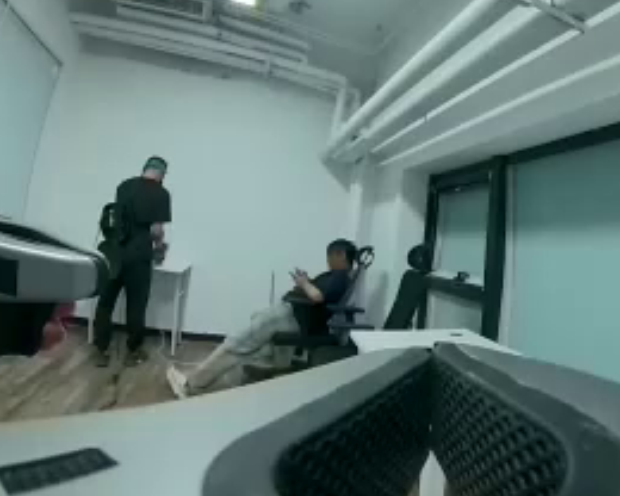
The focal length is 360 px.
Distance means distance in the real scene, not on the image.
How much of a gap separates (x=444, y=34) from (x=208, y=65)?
10.175 ft

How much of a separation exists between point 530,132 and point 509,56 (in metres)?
0.473

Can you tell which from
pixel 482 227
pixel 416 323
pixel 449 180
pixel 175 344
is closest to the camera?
pixel 482 227

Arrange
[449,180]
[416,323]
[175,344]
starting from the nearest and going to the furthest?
[449,180] < [416,323] < [175,344]

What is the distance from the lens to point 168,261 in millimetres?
3545

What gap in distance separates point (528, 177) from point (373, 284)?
182.3 centimetres

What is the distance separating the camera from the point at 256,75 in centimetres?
372.2

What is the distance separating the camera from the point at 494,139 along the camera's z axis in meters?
1.694

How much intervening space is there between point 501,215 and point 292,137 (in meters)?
2.517

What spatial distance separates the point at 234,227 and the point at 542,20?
3.321 metres

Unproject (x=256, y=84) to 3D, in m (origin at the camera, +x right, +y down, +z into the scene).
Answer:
(-0.648, -1.699, 3.733)

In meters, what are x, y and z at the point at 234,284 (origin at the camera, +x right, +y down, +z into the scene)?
(-0.749, 0.371, 3.825)

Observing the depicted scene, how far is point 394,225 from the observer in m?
2.968

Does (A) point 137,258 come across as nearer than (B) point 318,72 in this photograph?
Yes

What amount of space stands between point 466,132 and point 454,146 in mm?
148

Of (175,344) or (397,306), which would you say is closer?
(397,306)

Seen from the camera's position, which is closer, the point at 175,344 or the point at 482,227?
the point at 482,227

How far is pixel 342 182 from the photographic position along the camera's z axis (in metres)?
3.970

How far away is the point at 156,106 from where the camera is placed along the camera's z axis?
11.707 ft

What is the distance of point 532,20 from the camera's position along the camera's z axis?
0.924m

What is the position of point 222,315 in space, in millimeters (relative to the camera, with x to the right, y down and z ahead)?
(-871, 677, 3824)

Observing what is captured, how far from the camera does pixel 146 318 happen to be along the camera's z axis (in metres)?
3.681

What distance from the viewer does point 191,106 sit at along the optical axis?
363.2 cm
